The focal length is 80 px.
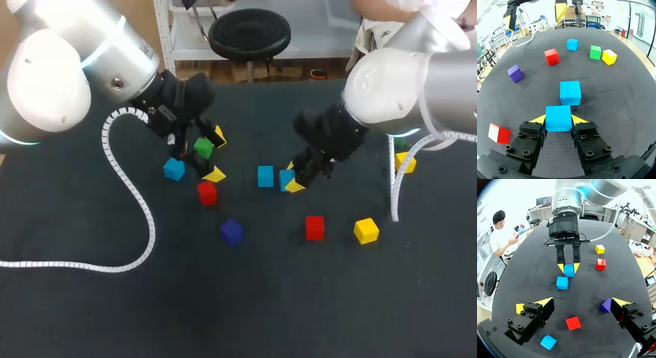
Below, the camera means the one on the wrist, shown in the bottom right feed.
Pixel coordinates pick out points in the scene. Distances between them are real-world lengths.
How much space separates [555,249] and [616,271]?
0.285 m

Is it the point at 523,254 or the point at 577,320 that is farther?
the point at 523,254

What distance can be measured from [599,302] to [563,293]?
11.1cm

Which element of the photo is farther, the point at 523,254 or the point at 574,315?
the point at 523,254

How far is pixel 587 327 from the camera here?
0.164m

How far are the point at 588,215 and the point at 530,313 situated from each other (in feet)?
9.627

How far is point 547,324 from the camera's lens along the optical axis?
180 mm

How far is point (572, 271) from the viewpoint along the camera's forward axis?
23.8 centimetres

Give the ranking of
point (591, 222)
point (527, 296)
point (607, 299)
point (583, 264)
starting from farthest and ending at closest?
point (591, 222) → point (583, 264) → point (527, 296) → point (607, 299)

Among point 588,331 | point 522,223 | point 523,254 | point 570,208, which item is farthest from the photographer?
point 522,223

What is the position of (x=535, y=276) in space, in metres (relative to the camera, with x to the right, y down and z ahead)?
(-0.121, 0.029, 0.282)

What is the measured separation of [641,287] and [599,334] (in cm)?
25.0

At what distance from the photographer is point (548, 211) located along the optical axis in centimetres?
244.0

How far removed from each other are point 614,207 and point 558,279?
2832 mm

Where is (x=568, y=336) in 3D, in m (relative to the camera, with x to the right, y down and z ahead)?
(-0.007, 0.183, 0.154)

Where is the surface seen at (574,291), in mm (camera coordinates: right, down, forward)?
(23, 72, 234)

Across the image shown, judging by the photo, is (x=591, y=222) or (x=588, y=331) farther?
(x=591, y=222)

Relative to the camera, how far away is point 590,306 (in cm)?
20.2

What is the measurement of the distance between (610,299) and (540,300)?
0.208 meters

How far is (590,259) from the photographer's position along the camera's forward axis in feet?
1.008

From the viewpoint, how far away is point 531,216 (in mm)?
2246

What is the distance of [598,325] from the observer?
0.162 metres

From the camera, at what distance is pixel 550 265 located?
0.305m
